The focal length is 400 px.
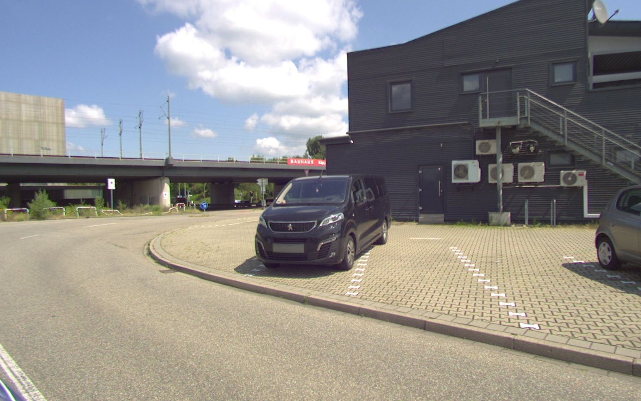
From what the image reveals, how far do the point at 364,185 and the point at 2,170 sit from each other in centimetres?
5307

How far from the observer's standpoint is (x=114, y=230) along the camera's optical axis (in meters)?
20.2

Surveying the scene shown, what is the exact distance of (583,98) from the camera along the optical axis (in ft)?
46.6

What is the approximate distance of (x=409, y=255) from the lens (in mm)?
8909

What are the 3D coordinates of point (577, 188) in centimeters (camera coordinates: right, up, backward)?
(934, 41, -1439)

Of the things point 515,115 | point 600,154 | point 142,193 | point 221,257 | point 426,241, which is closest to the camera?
point 221,257

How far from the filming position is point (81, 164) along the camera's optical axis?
162 ft

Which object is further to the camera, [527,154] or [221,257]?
[527,154]

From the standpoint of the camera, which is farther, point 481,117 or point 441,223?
point 441,223

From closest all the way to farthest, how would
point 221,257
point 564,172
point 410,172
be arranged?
point 221,257, point 564,172, point 410,172

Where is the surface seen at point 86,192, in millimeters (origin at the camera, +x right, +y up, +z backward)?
(-43910, 1486, -77419)

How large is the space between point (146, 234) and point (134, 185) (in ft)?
163

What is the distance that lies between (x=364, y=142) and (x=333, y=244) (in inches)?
428

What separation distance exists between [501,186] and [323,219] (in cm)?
990

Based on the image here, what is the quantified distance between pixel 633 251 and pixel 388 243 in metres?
5.51

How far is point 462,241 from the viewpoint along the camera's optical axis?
10.9 m

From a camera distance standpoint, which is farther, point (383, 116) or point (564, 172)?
point (383, 116)

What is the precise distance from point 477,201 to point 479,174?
115 cm

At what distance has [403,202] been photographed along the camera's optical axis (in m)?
16.9

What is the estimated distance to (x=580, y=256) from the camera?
8073 mm

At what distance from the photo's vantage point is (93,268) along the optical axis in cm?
938

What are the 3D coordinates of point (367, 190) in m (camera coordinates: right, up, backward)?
(1.08, 0.23, -9.26)

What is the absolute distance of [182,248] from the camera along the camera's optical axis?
11931 millimetres
